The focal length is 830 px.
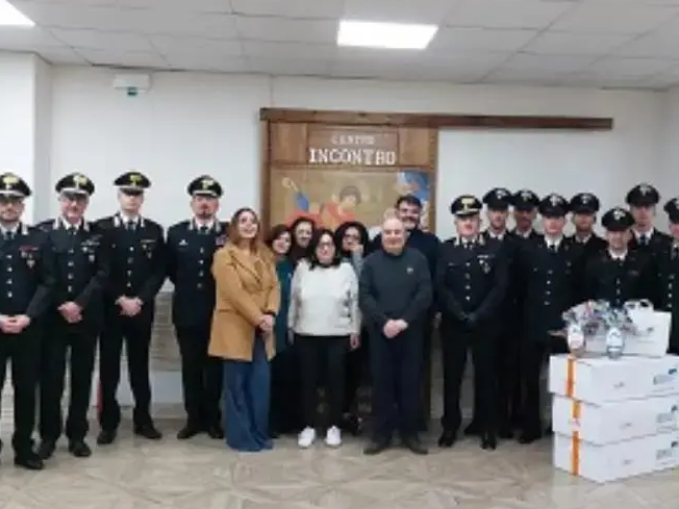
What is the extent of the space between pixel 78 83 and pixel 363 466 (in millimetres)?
3675

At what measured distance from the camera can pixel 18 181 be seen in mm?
4773

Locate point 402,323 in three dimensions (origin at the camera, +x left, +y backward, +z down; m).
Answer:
(-0.39, -5.17, 0.43)

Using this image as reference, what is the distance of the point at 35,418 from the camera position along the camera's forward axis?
538 centimetres

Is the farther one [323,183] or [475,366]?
[323,183]

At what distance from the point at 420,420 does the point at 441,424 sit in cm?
59

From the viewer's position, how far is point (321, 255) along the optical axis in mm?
5396

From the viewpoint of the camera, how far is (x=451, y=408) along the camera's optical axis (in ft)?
18.2

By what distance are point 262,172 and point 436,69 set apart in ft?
5.09

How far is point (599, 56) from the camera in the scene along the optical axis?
565cm

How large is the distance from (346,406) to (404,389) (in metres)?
0.76

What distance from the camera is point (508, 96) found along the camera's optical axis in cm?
676

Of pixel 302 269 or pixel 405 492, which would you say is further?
pixel 302 269

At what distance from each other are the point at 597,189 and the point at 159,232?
11.7 ft

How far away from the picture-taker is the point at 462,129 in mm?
6717

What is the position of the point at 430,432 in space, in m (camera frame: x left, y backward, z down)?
(-0.65, -5.95, 1.27)

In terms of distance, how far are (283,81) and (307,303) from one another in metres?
2.11

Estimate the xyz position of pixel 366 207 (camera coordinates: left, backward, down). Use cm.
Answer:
(-21, -661, -37)

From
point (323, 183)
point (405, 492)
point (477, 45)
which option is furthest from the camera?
point (323, 183)

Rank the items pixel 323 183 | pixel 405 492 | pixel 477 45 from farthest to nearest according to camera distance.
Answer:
pixel 323 183
pixel 477 45
pixel 405 492

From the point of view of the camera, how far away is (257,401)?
5.31m

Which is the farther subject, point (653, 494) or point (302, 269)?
point (302, 269)

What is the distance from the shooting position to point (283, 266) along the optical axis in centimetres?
556
